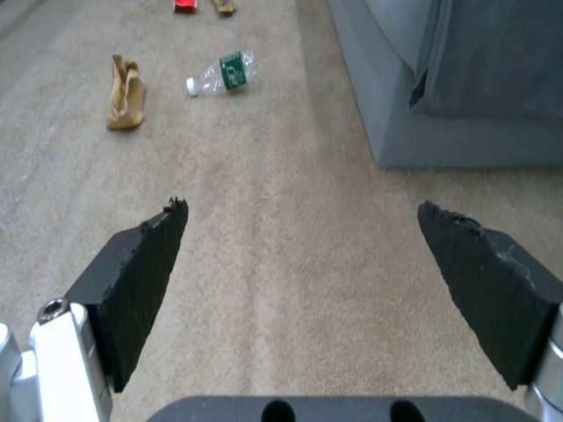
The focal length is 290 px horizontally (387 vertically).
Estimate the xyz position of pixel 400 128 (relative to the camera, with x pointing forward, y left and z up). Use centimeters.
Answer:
(50.5, -20.8, 11.2)

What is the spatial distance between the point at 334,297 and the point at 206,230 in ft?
0.765

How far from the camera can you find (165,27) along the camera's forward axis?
0.956 meters

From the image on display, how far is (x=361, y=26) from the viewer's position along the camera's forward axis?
0.619 metres

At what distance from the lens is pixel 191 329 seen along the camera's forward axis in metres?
0.405

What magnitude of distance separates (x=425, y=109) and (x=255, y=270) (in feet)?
1.027

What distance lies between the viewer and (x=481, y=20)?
358mm

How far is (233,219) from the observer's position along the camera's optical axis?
20.13 inches

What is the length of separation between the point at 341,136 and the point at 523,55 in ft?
1.045

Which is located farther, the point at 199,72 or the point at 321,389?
the point at 199,72

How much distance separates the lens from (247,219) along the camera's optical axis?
20.12 inches

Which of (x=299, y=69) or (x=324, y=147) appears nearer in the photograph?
(x=324, y=147)

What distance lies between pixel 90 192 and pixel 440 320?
0.634 meters

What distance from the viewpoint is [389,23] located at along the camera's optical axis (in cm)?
43.7

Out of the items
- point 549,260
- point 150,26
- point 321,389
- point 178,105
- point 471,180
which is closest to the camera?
point 321,389

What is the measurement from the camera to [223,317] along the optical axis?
16.31 inches

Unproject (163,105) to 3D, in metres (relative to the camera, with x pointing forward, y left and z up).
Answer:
(0.704, 0.294, 0.198)

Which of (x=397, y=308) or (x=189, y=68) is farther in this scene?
(x=189, y=68)

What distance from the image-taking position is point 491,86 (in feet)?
1.340

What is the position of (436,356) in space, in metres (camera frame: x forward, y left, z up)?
(0.383, -0.207, -0.145)

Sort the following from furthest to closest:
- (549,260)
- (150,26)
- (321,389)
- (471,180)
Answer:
1. (150,26)
2. (471,180)
3. (549,260)
4. (321,389)

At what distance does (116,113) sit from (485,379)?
0.769m

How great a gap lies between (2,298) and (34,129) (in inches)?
14.28
